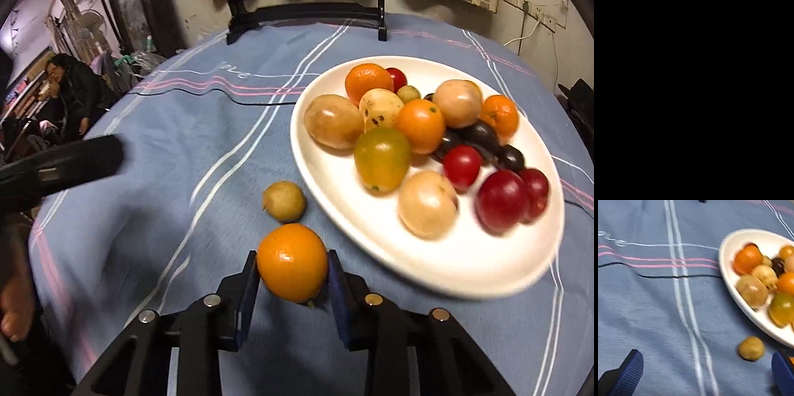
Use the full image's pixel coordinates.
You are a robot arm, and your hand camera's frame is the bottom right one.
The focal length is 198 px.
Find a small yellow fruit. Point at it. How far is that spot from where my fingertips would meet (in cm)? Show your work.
Where the fingertips would meet: at (706, 350), depth ≈ 13.1 cm
Small yellow fruit: at (751, 349), depth ≈ 20.1 cm
Forward = object depth - fingertip depth = 20.1 - 13.1 = 7.0 cm
Right of the fingertips ≈ 4.8 cm
Down from the fingertips ≈ 1.8 cm
Straight-line distance = sqrt(forward^2 + right^2 + down^2) = sqrt(7.0^2 + 4.8^2 + 1.8^2) = 8.7 cm
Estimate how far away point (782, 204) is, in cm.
59.1
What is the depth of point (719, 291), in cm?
26.4
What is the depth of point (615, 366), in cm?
16.4
